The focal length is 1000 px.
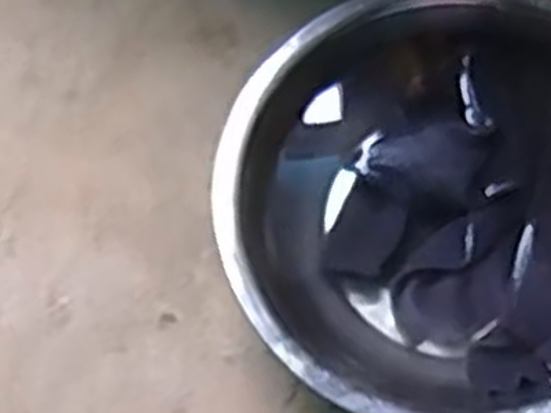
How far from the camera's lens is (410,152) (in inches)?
27.31

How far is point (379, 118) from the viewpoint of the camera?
2.385 feet

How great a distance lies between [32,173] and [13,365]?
0.471 ft

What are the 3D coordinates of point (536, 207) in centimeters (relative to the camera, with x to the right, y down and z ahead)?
(18.1, 0.1, 68.5)

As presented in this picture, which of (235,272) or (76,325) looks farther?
(76,325)

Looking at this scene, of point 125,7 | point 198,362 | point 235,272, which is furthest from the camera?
point 125,7

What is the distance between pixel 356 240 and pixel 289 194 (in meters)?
0.058

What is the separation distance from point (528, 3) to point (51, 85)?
0.368 m

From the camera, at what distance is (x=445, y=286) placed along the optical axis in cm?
67.7

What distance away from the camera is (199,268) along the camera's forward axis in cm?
73.4

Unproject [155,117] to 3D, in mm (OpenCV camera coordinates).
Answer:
(-90, -68, 778)

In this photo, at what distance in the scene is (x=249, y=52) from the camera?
78.3 centimetres

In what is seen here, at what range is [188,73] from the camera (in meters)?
0.783

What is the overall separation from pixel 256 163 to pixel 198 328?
13.5 cm

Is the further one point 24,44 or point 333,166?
point 24,44

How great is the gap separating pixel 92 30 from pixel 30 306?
22.1 centimetres

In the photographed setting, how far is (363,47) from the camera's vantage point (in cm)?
68.8

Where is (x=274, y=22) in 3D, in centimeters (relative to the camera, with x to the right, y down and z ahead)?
(-0.1, -14.5, 79.0)

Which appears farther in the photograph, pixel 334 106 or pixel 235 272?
pixel 334 106

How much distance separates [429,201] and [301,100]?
0.369ft

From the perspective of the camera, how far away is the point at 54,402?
0.714 meters

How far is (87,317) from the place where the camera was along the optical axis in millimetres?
734

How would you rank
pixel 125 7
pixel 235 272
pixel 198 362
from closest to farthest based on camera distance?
pixel 235 272
pixel 198 362
pixel 125 7
